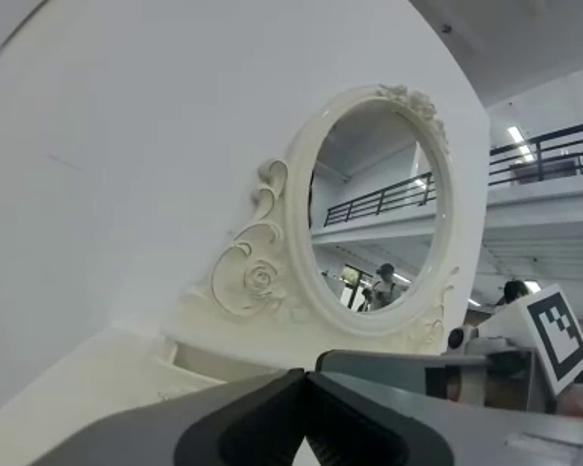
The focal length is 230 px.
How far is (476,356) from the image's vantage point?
10.1cm

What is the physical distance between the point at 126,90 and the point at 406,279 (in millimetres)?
845

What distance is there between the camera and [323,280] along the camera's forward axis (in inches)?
17.89

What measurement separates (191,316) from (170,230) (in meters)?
0.168

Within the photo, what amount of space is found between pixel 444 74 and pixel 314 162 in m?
0.844

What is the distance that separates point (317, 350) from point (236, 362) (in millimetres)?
226

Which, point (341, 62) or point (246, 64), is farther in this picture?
point (341, 62)

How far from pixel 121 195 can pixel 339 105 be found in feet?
1.662

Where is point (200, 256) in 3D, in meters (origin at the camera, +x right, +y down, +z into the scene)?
(-0.176, 0.043, 0.425)

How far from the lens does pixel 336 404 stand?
7.2 centimetres

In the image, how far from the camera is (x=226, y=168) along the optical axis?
18.00 inches

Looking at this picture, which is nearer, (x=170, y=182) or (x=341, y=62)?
(x=170, y=182)

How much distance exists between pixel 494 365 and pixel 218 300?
394 mm

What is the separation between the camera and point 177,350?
25.8cm

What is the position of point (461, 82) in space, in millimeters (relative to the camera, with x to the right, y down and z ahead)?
(763, -725, 820)

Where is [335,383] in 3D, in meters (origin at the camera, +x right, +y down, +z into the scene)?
(0.019, 0.066, 0.086)

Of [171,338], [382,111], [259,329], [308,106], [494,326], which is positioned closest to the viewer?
[494,326]

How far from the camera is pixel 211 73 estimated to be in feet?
1.508

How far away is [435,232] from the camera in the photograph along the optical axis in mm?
643

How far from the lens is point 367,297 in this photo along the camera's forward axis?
526 millimetres

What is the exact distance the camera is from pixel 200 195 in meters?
0.437

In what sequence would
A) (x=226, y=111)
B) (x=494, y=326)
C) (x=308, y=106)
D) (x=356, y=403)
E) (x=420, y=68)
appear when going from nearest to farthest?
(x=356, y=403) → (x=494, y=326) → (x=226, y=111) → (x=308, y=106) → (x=420, y=68)

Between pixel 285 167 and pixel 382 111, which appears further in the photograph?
pixel 382 111
